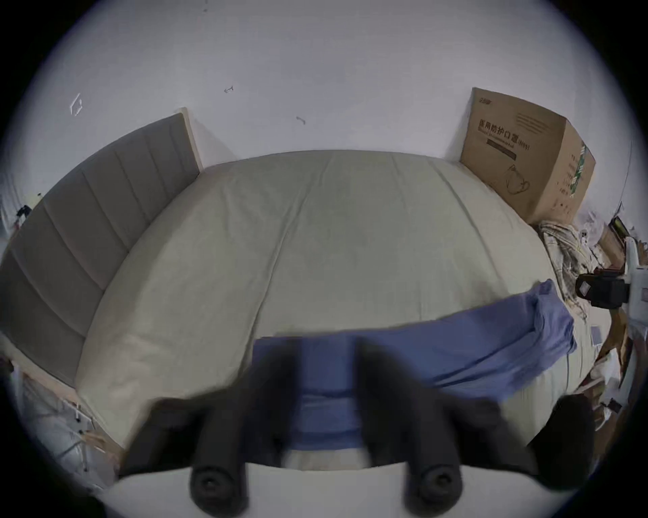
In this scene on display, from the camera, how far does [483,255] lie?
0.356 meters

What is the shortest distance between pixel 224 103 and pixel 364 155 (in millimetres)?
744

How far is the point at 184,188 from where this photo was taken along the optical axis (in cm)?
70.9

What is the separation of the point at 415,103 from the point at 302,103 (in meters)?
0.567

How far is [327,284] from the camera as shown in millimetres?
322

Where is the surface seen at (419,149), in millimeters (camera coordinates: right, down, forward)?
(530, -614, 867)

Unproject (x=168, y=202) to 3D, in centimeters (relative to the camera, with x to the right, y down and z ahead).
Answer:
(-65.8, -24.3, 61.1)

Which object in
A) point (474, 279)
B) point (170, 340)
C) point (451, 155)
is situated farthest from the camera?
point (451, 155)

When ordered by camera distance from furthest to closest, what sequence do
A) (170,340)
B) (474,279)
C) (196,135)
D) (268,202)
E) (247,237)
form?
(196,135)
(268,202)
(247,237)
(474,279)
(170,340)

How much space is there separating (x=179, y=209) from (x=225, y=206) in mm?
234

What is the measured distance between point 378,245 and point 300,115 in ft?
2.580

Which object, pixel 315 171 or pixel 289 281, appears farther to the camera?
pixel 315 171

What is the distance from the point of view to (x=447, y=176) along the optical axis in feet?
2.212

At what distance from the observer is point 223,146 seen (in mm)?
814

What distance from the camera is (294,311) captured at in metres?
0.289

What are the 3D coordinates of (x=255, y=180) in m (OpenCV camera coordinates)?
(-0.248, -0.288, 0.633)

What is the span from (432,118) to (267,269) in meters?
1.091

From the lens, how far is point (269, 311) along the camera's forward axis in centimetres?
29.0

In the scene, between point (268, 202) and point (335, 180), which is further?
point (335, 180)

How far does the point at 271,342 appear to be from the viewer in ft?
0.837

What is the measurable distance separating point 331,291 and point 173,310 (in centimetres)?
30.6

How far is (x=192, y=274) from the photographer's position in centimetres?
34.5

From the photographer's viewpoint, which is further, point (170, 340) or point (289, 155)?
point (289, 155)
